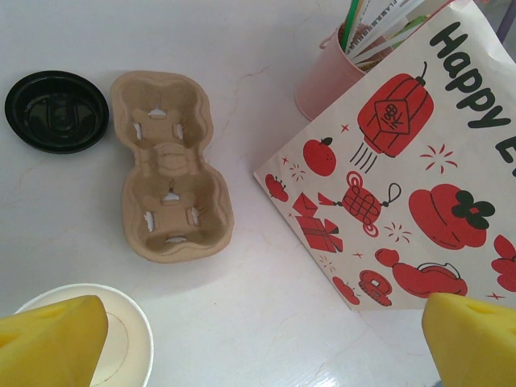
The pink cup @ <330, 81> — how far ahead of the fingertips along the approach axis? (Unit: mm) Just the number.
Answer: 362
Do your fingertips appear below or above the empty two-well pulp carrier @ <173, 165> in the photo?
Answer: Below.
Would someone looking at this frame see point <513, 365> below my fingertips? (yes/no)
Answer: Yes.
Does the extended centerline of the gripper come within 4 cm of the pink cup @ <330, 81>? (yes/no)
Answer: No.
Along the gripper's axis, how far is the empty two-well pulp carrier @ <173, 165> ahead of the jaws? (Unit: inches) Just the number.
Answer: 9.2
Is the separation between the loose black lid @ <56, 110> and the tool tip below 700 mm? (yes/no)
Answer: Yes.
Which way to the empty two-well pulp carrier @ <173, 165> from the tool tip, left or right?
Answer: left
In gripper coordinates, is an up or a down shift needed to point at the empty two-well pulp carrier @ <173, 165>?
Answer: down
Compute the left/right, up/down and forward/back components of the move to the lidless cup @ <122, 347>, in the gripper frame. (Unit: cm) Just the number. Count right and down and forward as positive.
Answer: [-12.4, 17.3, 12.2]
